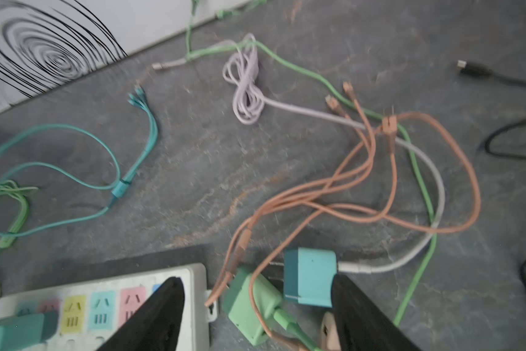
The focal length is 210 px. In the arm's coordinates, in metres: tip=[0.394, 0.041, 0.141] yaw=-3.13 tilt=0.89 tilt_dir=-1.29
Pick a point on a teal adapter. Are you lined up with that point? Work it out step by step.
Teal adapter: at (309, 264)
Where the gripper would land if it went straight down: (289, 271)
Offset right in the picture ≈ 0.018 m
Offset up in the picture ≈ 0.005 m
Picture right, in the arm's axes = (cos(yaw), sin(yaw)) = (cos(-3.13), sin(-3.13)) = (-1.000, -0.012)
Picture up, in the arm's axes = (-sin(yaw), cos(yaw)) = (0.012, -1.000)
Move = offset right × picture right + offset up × picture up = 0.018 × (-1.000, -0.012) + 0.005 × (0.012, -1.000) = (-0.018, -0.005) m
Target = tip + move = (0.394, 0.041) + (-0.018, -0.005) = (0.376, 0.036) m
Distance to move = √((-0.018)² + (-0.005)²) = 0.019 m
Lined up (within 0.02 m)? 0.019 < 0.02, so yes
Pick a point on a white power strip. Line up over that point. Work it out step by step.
White power strip: at (94, 305)
Where the gripper would land if it went straight down: (289, 271)
Offset right in the picture ≈ -0.219 m
Offset up in the picture ≈ -0.034 m
Picture right, in the arm's axes = (cos(yaw), sin(yaw)) = (cos(-3.13), sin(-3.13)) = (-1.000, -0.012)
Picture up, in the arm's axes = (-sin(yaw), cos(yaw)) = (0.012, -1.000)
Move = offset right × picture right + offset up × picture up = -0.219 × (-1.000, -0.012) + (-0.034) × (0.012, -1.000) = (0.219, 0.037) m
Target = tip + move = (0.394, 0.041) + (0.219, 0.037) = (0.613, 0.078) m
Distance to move = √(0.219² + 0.037²) = 0.222 m
Lined up to begin with (within 0.02 m)? 0.222 ≥ 0.02, so no
